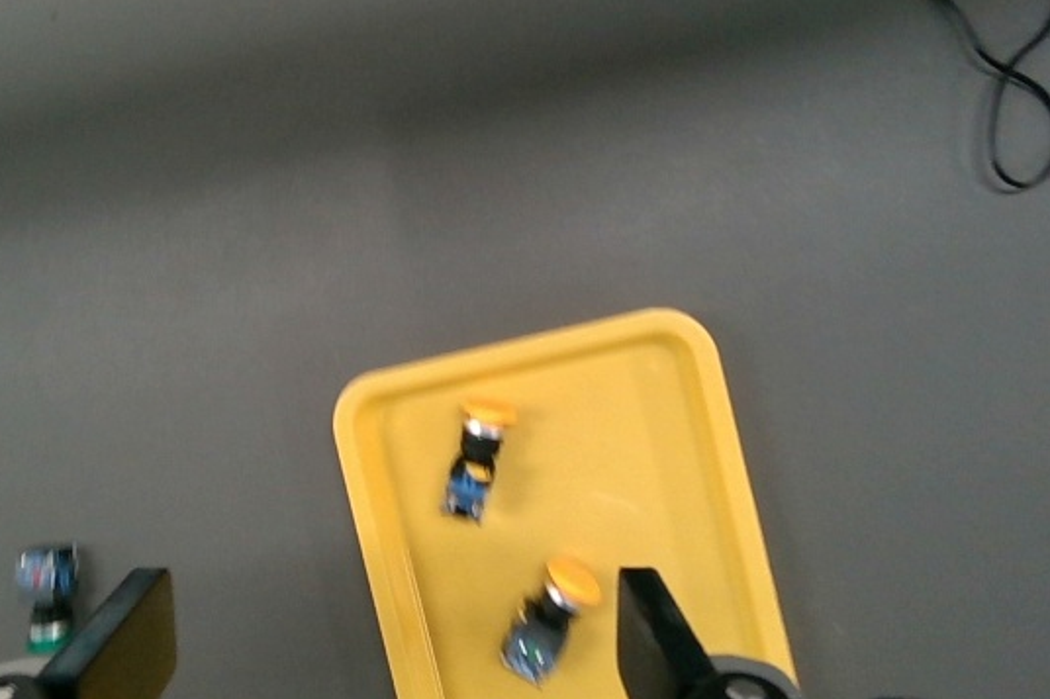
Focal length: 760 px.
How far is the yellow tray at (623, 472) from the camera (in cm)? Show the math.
Actual size ≈ 26.2 cm
Edges: (377, 605), (756, 514)
Size in the image = √((756 - 377)² + (605 - 514)²) = 390 px
Distance = focal length × actual size / size in the image = 760 × 26.2 / 390 = 51.1 cm
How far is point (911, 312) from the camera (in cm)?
48.7
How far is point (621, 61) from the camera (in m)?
0.52
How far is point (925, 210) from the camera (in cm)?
48.3
